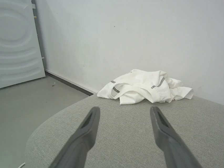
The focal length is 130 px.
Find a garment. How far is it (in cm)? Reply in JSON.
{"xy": [146, 87], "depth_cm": 39.4}
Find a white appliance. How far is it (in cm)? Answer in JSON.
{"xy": [7, 42], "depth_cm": 104.0}
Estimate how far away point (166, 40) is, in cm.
63.4
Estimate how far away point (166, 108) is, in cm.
38.0
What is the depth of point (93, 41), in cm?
91.8
